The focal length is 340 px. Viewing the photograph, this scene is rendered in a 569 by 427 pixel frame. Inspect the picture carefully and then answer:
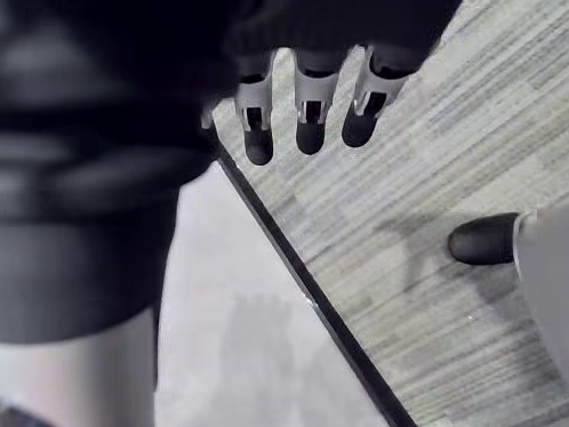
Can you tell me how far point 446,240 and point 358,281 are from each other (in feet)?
0.519

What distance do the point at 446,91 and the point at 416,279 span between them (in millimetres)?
301

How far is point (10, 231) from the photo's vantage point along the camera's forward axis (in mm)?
57

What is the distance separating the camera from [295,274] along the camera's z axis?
0.632 meters

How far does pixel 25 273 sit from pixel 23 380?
24mm

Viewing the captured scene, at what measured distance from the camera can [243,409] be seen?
355 mm

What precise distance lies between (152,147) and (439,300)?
0.592m

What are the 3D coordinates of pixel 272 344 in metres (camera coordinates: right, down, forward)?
(-0.017, 0.175, 0.457)

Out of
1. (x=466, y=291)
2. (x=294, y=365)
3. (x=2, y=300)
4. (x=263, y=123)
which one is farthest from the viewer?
(x=466, y=291)

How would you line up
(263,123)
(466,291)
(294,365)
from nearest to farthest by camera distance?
(263,123)
(294,365)
(466,291)

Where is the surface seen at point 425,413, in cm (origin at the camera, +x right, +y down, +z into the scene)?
(22.9, 32.7, 56.6)

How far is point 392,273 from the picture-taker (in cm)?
59.1

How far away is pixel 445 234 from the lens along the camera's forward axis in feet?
1.832

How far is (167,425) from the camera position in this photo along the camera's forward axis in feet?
0.939

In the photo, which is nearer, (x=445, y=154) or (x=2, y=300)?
(x=2, y=300)

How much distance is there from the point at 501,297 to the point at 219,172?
520 millimetres

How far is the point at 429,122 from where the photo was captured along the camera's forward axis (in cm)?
56.9

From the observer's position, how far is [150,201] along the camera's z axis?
0.061 metres

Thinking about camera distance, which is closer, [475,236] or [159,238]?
[159,238]

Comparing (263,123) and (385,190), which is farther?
(385,190)

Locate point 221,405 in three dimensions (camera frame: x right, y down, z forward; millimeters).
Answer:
(-64, 192, 339)

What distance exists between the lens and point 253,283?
51.8cm

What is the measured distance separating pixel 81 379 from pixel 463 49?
641 mm
